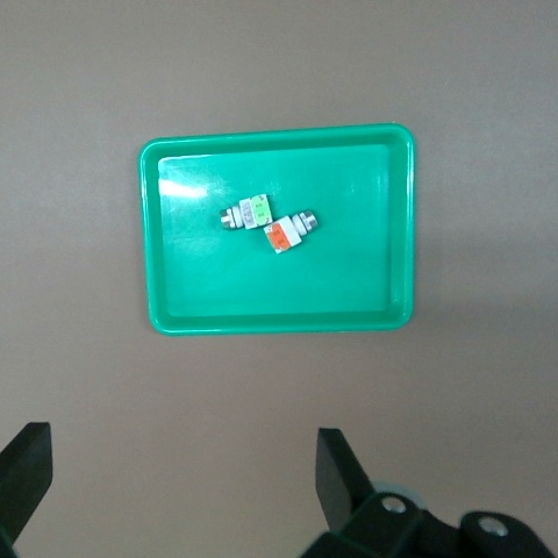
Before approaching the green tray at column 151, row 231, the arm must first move 6.9 cm to the left and 9.2 cm up.
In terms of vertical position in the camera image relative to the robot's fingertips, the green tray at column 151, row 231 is further up.
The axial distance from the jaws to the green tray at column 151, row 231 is 42.8 cm.
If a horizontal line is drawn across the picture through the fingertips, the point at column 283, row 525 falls below it.
